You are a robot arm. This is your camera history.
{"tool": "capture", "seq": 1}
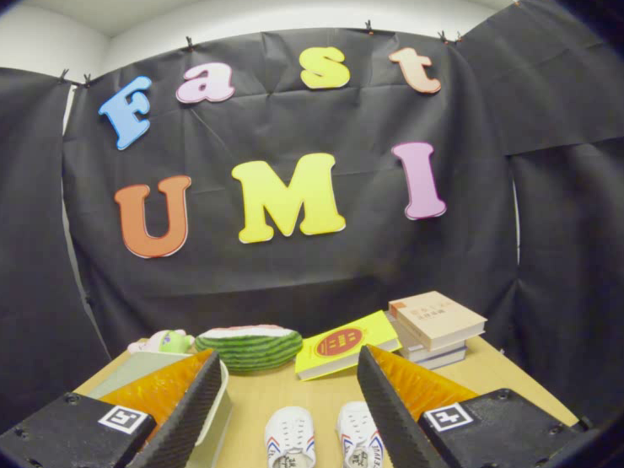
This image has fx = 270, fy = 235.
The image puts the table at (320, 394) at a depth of 525 millimetres.
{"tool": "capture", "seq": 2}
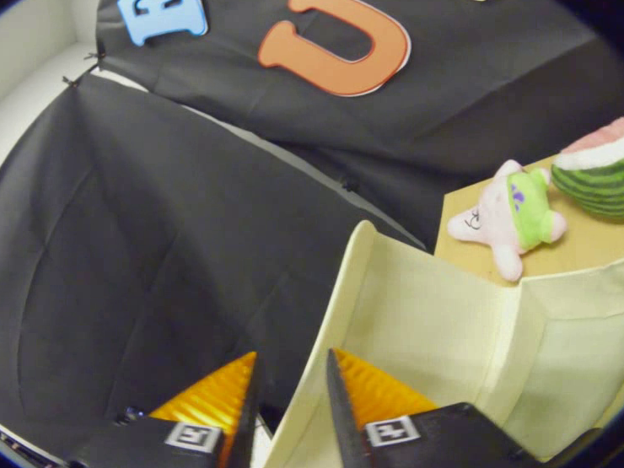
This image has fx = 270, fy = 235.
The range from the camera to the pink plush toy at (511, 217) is 350 millimetres.
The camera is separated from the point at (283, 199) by 831 millimetres.
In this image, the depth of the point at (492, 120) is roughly 457 millimetres.
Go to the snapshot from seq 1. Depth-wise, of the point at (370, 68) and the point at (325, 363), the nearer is the point at (325, 363).
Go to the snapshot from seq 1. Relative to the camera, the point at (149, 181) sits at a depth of 887 millimetres.
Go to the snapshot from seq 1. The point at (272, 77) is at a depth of 877 millimetres.
